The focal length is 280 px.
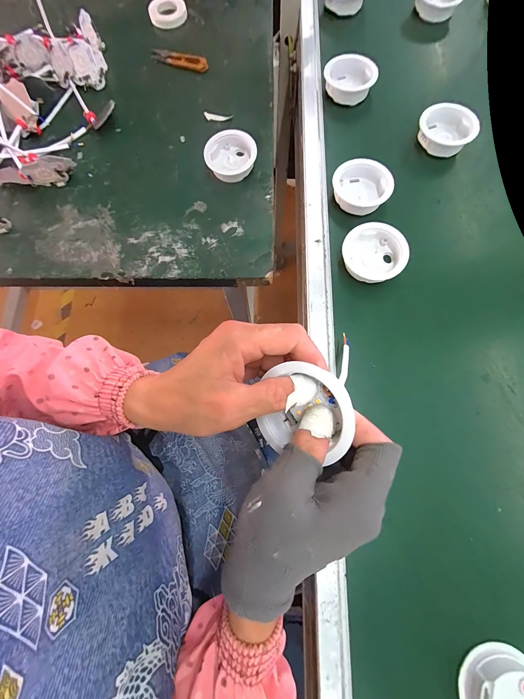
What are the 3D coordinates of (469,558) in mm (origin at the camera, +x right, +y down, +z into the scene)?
(475, 479, 634)

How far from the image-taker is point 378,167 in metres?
0.35

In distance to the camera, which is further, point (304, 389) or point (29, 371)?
point (29, 371)

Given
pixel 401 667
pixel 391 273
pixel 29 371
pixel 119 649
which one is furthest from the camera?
pixel 401 667

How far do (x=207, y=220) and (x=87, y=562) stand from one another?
0.39 m

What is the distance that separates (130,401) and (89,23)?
629 millimetres

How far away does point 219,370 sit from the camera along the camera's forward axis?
18.1 cm

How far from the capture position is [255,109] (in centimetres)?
44.5

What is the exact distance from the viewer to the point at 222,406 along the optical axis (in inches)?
6.82

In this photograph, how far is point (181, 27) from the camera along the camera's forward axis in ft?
1.59

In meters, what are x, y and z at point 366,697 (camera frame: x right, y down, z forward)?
(0.272, 0.904, 0.718)

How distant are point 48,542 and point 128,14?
80.1 cm

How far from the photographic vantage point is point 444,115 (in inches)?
14.81

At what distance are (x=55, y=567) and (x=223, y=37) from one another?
760 mm

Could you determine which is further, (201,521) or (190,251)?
(190,251)

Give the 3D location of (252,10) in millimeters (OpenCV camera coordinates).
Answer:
(-17, -609, 496)

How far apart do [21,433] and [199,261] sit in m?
0.27

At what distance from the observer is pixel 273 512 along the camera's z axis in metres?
0.15

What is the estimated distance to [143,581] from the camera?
0.20m

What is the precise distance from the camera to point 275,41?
510 mm

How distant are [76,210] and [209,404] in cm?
39.8

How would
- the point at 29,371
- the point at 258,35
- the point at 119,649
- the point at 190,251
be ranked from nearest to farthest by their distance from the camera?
the point at 119,649 < the point at 29,371 < the point at 190,251 < the point at 258,35

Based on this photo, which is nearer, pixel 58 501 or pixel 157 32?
pixel 58 501
